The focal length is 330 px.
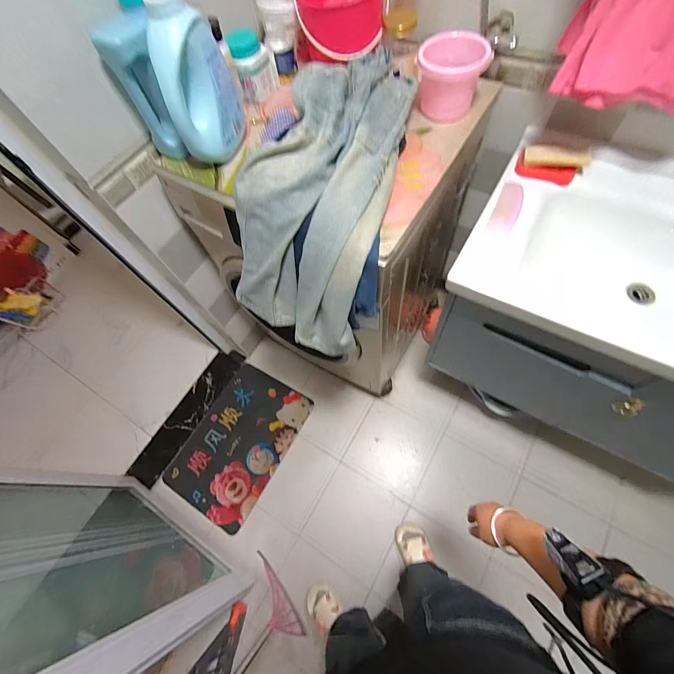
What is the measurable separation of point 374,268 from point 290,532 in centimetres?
109.2

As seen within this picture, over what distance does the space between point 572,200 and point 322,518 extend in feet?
4.23

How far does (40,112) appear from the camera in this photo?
1.926 feet

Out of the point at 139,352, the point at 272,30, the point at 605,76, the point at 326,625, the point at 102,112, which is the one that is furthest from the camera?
the point at 139,352

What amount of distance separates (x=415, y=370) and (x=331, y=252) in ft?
3.08

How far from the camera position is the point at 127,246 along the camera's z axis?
3.116 feet

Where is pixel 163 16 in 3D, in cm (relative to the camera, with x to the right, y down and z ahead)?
(-28.1, -51.9, 53.5)

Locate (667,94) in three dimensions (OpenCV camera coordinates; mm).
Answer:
(576, -422, 576)

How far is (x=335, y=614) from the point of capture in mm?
1062

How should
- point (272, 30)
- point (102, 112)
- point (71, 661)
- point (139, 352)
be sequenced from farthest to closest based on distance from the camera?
point (139, 352) > point (272, 30) > point (102, 112) > point (71, 661)

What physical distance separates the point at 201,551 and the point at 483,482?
1.08 meters

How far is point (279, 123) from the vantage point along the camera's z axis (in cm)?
77.3

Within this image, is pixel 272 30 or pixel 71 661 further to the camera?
pixel 272 30

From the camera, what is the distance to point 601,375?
0.71 metres

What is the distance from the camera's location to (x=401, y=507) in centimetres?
123.9

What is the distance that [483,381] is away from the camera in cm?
120.6

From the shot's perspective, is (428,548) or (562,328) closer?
(562,328)

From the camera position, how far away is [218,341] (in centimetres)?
152.0

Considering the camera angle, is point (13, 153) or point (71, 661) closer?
point (71, 661)

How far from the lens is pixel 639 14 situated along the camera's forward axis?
1.758 ft

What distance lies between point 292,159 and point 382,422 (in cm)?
105.6

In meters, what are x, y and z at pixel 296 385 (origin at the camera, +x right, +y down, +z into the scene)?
(-0.180, 0.214, 1.458)

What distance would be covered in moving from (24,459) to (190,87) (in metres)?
1.72
